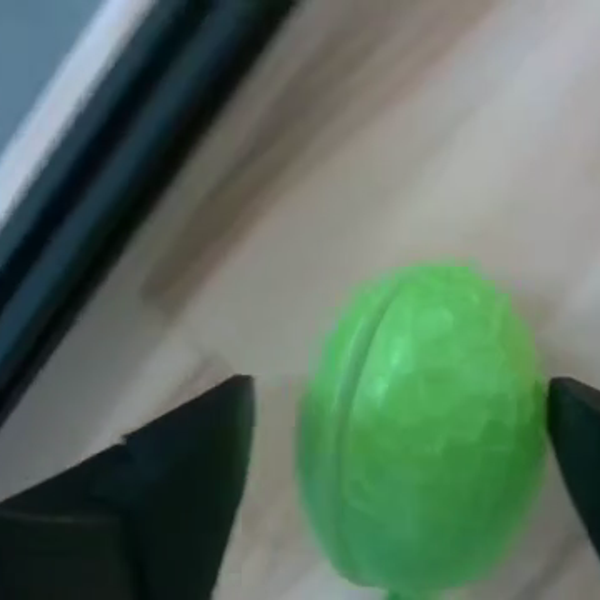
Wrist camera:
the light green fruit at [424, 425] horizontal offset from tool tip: 3 mm right
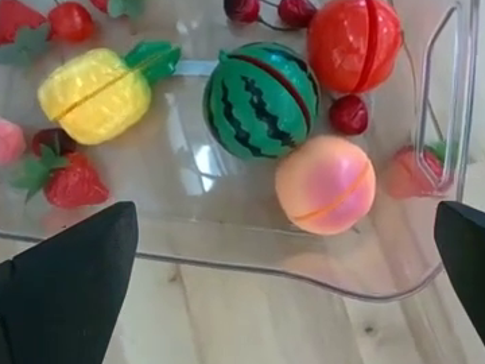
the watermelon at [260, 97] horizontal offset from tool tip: 10 mm left
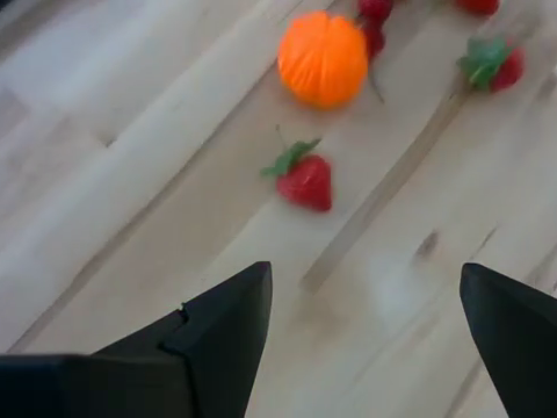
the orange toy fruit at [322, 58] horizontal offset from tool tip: 17 mm left
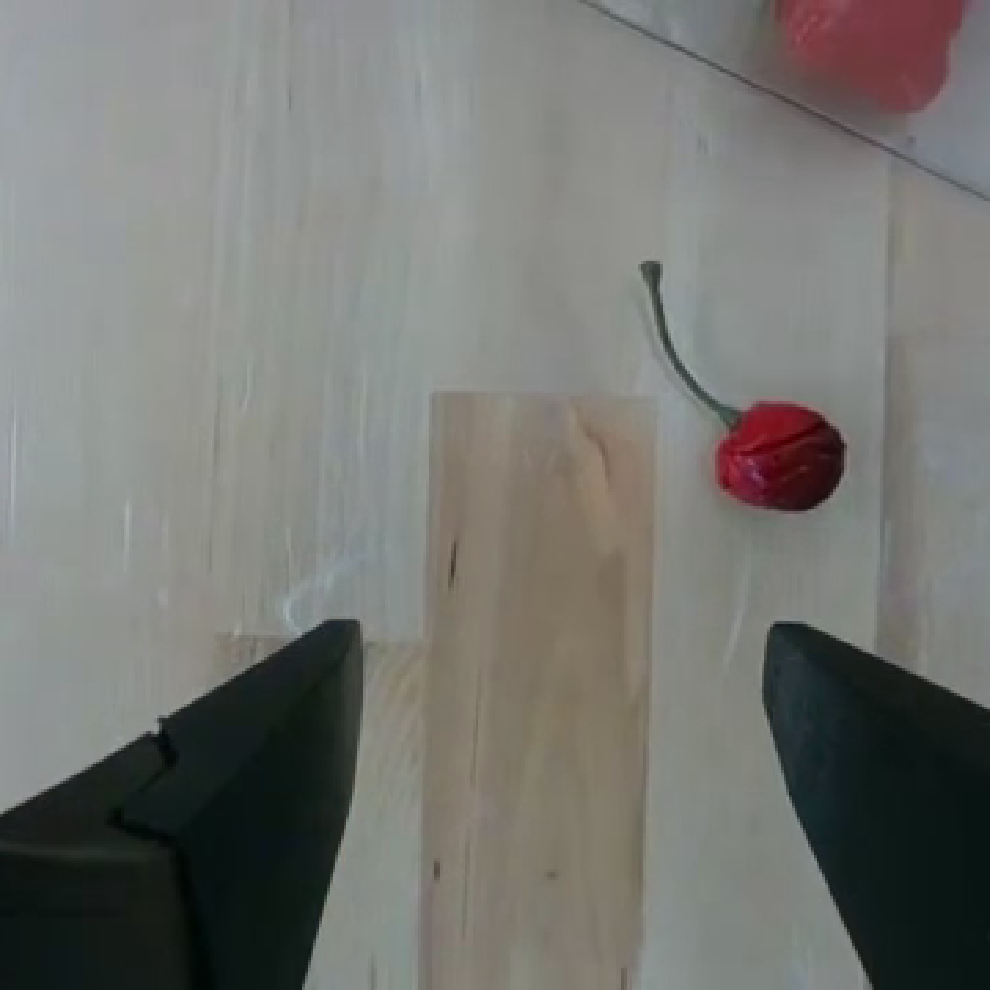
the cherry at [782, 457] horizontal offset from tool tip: 42 mm right
